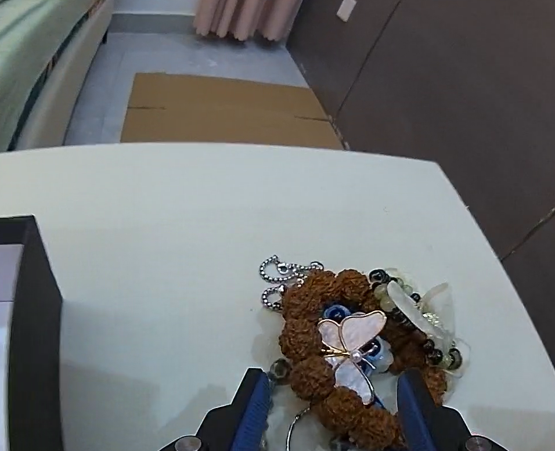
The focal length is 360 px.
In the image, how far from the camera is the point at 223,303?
0.171 meters

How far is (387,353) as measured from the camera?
153mm

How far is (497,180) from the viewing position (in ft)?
1.942

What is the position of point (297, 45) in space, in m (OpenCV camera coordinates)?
(0.061, -0.803, 1.446)

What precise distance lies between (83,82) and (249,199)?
44.59 inches

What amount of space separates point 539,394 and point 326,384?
17.2 cm

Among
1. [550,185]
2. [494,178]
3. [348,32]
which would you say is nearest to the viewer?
[550,185]

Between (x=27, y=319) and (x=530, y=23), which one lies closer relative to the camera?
(x=27, y=319)

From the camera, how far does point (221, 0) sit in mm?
1226

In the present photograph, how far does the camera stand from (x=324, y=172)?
10.20 inches

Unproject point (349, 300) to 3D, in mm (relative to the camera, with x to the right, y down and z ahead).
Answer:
(34, 35, 161)

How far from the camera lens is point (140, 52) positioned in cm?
122.5

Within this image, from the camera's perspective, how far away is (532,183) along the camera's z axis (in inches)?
20.45

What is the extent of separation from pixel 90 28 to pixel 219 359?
3.312 feet

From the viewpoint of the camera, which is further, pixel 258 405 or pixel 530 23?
pixel 530 23

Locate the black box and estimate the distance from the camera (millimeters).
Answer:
[32,345], 95 millimeters

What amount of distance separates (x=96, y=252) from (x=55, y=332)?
0.051m

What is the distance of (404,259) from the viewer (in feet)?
0.736

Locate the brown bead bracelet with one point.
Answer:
[357, 415]
